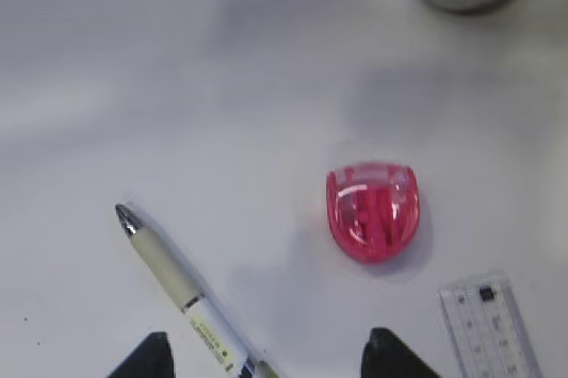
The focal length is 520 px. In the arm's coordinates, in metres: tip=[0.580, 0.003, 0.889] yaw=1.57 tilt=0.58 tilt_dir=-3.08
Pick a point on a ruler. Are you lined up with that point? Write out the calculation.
Ruler: at (502, 373)
Where the gripper would land: (268, 330)
Gap right in the picture ≈ 0.095 m
Gap up in the picture ≈ -0.017 m
Picture right, in the arm's axes = (cos(yaw), sin(yaw)) = (cos(1.57), sin(1.57)) = (0.001, 1.000)
Picture up, in the arm's axes = (-sin(yaw), cos(yaw)) = (-1.000, 0.001)
Move = gap right · picture right + gap up · picture up = 0.095 · (0.001, 1.000) + (-0.017) · (-1.000, 0.001) = (0.017, 0.095) m
Goal = tip + move = (0.580, 0.003) + (0.017, 0.095) = (0.597, 0.098) m
Distance to move = √(0.017² + 0.095²) = 0.097 m
Lined up (within 0.02 m)? 0.097 ≥ 0.02, so no
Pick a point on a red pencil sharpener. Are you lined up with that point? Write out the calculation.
Red pencil sharpener: at (374, 204)
Where the gripper would land: (268, 330)
Gap right in the picture ≈ 0.044 m
Gap up in the picture ≈ 0.052 m
Picture right, in the arm's axes = (cos(yaw), sin(yaw)) = (cos(1.57), sin(1.57)) = (0.001, 1.000)
Picture up, in the arm's axes = (-sin(yaw), cos(yaw)) = (-1.000, 0.001)
Move = gap right · picture right + gap up · picture up = 0.044 · (0.001, 1.000) + 0.052 · (-1.000, 0.001) = (-0.052, 0.044) m
Goal = tip + move = (0.580, 0.003) + (-0.052, 0.044) = (0.528, 0.047) m
Distance to move = √((-0.052)² + 0.044²) = 0.068 m
Lined up (within 0.02 m)? 0.068 ≥ 0.02, so no
